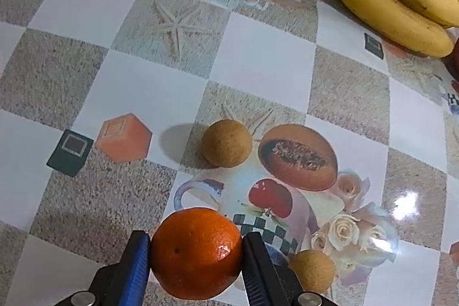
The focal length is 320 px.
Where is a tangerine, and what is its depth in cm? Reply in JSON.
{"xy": [197, 253], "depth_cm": 10.7}
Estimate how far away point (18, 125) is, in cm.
17.2
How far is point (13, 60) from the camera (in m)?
0.184
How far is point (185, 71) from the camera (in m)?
0.195
